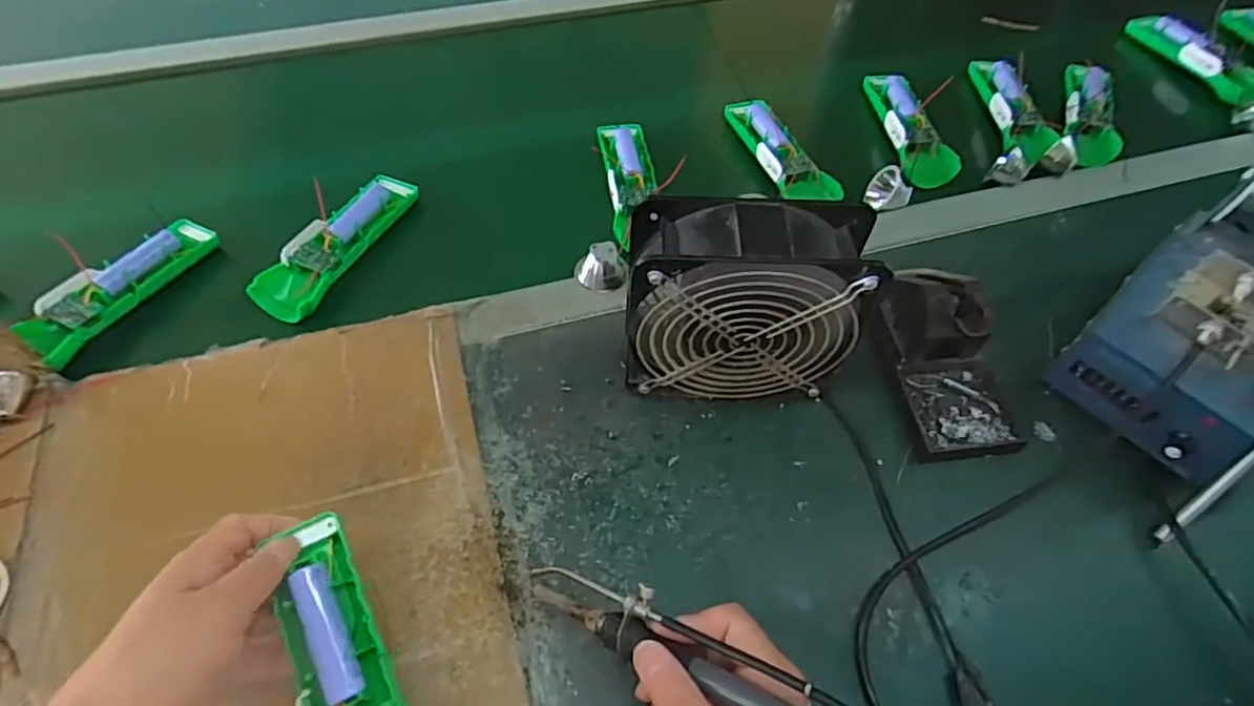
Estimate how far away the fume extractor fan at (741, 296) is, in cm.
44.5
